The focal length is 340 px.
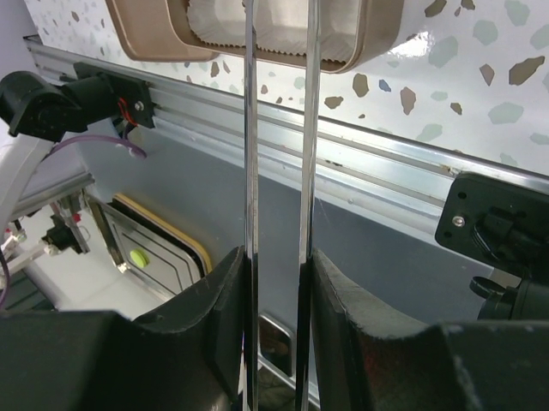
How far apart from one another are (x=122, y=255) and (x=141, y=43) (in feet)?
1.78

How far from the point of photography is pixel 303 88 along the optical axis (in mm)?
311

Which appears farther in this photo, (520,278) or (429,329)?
(520,278)

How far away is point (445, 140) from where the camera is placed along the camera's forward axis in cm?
25.5

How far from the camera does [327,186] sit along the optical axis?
0.35 metres

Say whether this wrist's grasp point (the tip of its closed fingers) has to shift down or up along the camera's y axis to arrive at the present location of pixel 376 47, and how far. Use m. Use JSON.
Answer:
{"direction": "up", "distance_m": 0.125}

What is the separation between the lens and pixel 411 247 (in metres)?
0.32

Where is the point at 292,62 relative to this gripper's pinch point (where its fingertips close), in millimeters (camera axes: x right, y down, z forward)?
(10, -130, 105)

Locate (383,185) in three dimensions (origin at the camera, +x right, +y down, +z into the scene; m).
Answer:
(0.093, -0.023, 0.307)

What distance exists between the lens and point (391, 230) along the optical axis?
0.33 metres

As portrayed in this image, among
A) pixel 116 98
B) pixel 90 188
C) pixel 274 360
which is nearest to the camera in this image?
pixel 116 98

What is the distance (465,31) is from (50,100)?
1.544ft

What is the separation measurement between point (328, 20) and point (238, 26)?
0.316ft

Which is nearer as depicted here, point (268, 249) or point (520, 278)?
point (520, 278)

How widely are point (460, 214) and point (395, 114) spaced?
9.6cm

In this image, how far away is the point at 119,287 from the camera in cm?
277.9

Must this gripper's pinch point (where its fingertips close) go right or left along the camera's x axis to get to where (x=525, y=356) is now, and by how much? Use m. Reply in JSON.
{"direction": "right", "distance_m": 0.024}

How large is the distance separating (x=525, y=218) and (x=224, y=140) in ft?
1.05

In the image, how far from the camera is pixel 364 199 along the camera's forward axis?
0.33 meters

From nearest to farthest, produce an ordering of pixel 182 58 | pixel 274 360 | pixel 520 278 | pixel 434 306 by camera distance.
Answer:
pixel 520 278
pixel 434 306
pixel 182 58
pixel 274 360

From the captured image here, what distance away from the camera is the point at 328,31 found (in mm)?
257

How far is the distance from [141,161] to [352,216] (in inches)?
16.43

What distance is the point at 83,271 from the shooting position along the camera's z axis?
2.88 metres

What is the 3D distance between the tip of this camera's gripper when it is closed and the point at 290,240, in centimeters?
28.6

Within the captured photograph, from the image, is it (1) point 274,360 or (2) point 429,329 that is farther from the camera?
(1) point 274,360

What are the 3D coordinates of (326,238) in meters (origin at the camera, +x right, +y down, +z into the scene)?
(0.052, 0.032, 0.389)

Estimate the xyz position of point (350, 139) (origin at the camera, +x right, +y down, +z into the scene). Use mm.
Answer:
(63, -65, 306)
